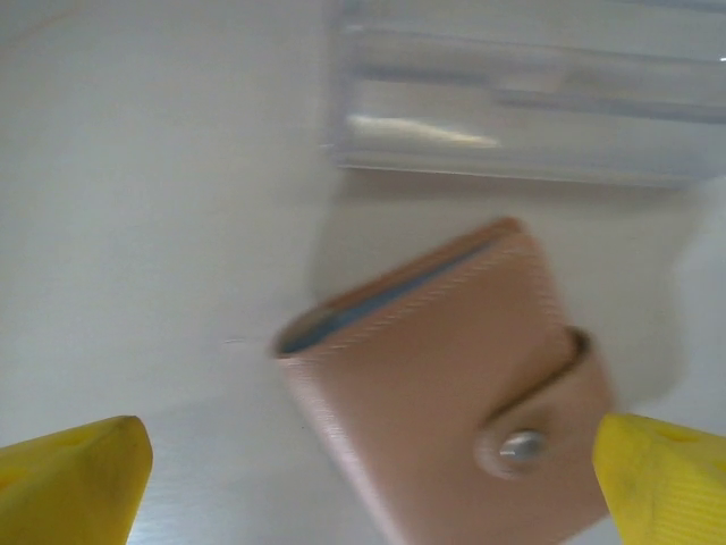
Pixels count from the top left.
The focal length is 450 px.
- From where this photo was taken, how far away is the surface at (x=208, y=122) in m? Roughly is fine. Digits only.
= 0.11
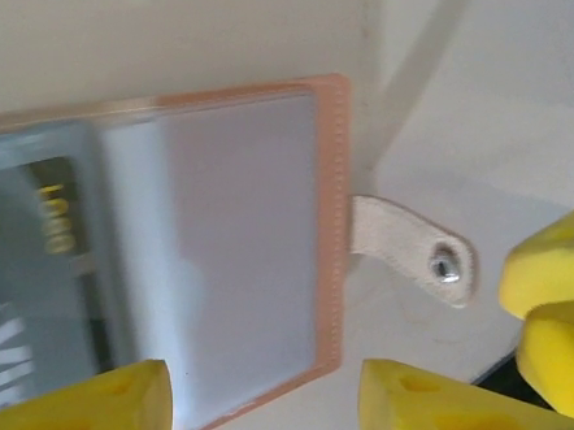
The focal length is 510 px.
- From where this photo was taken, how far away is the surface at (x=9, y=144) in m? Roughly is fine. Digits only.
= 0.09
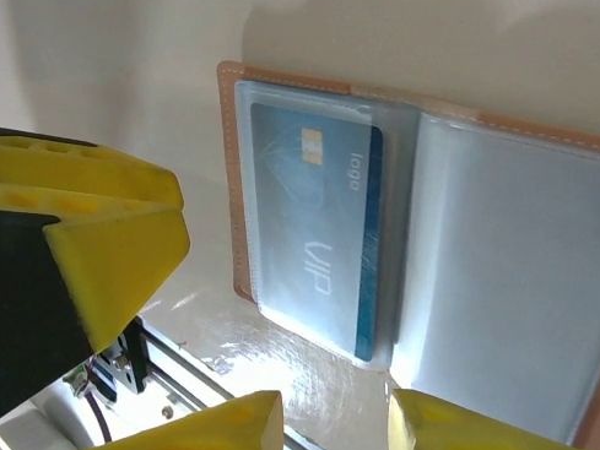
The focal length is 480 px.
- From where this photo was taken, how far away is the surface at (x=330, y=21) in m? Roughly is fine. Digits only.
= 0.15
